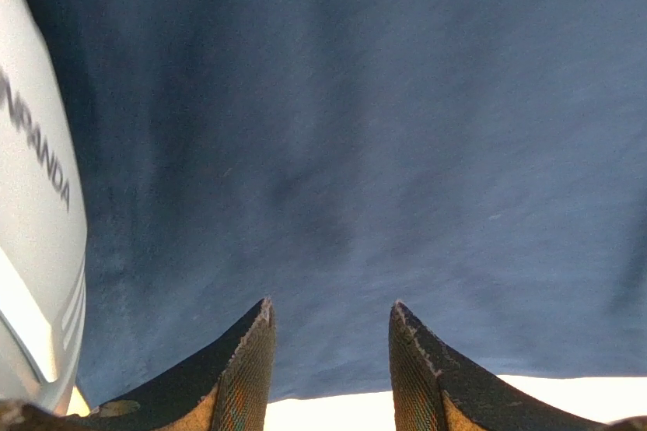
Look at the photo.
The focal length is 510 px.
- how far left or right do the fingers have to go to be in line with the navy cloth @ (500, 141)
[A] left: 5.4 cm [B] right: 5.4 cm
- [B]
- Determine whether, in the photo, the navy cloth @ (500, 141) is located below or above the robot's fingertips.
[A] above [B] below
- [A]
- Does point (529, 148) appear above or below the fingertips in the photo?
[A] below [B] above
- [B]
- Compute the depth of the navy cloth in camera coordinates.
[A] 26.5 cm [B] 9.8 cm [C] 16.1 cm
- [C]
